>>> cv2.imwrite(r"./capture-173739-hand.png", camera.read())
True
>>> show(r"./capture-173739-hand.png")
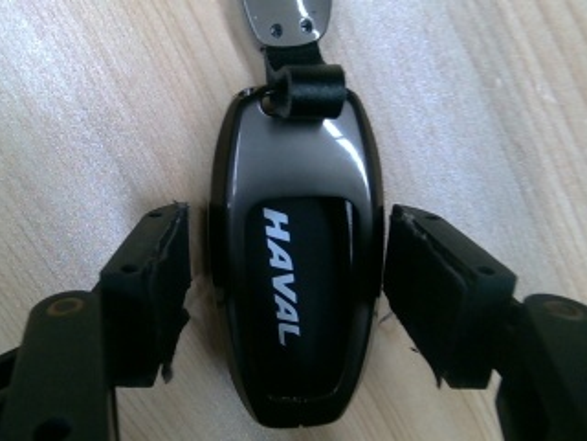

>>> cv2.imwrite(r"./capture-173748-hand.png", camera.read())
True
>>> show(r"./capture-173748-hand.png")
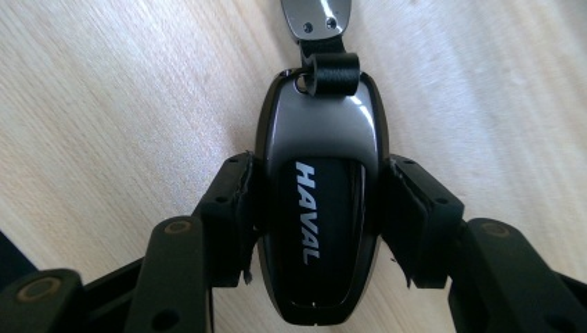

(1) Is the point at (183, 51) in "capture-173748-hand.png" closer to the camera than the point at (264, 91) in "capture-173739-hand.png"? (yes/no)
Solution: no
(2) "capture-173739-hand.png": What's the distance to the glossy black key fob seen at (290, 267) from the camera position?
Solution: approximately 3.9 inches
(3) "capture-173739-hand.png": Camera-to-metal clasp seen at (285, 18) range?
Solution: approximately 4.0 inches
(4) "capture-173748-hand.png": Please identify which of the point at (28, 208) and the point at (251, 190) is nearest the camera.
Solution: the point at (251, 190)
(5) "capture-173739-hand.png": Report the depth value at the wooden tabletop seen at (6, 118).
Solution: approximately 3.9 inches
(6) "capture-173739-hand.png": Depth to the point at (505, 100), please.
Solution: approximately 4.7 inches
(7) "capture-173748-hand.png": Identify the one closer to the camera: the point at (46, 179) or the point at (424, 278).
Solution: the point at (424, 278)
